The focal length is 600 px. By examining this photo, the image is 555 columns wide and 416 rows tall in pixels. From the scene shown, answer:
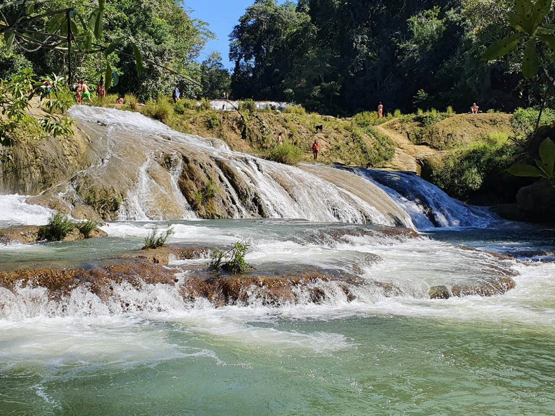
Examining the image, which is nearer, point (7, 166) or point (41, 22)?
point (41, 22)

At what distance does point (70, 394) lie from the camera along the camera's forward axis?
4.96m

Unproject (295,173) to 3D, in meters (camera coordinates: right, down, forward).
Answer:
(0.55, -1.08, 18.85)

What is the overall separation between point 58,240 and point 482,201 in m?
18.6

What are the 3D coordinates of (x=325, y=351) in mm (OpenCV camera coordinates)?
(495, 1465, 6226)

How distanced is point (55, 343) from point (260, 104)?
3455cm

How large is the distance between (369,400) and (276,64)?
53145 millimetres

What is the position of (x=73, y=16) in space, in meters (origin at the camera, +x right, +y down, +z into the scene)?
(-0.72, -0.68, 2.12)

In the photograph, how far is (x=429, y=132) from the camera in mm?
30957

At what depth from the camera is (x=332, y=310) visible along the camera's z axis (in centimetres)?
807

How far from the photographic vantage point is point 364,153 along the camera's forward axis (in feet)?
89.7

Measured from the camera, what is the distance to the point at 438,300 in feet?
28.5

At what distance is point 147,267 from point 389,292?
11.4 feet

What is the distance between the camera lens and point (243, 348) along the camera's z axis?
6.30 meters

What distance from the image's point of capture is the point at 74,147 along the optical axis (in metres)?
16.3

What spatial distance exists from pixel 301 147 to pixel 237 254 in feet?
56.9

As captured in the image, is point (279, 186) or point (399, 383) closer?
point (399, 383)

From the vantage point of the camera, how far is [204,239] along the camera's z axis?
11.8 m

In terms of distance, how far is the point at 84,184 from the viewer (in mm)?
15357

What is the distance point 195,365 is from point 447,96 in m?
38.2

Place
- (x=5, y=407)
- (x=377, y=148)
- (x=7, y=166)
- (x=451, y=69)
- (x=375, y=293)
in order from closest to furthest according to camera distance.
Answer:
1. (x=5, y=407)
2. (x=375, y=293)
3. (x=7, y=166)
4. (x=377, y=148)
5. (x=451, y=69)

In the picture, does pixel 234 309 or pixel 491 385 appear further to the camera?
pixel 234 309

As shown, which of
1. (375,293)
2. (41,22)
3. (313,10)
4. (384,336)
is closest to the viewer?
(41,22)
